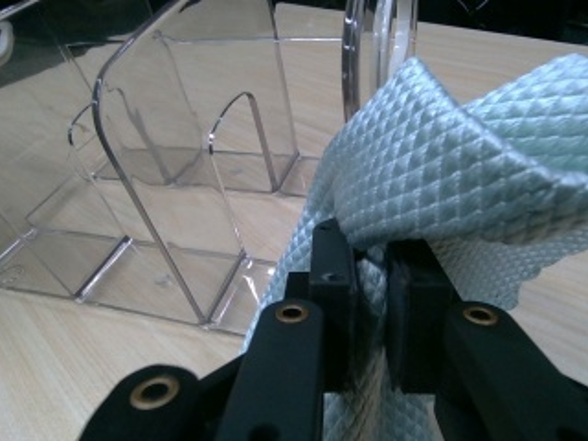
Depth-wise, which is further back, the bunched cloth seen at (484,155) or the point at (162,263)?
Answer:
the point at (162,263)
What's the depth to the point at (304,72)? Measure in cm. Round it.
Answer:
39cm
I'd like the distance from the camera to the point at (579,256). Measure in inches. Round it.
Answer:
7in
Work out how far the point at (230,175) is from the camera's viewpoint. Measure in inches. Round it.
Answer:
11in
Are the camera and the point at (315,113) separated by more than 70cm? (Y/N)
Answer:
N
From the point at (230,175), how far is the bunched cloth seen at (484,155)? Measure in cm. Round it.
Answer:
24cm
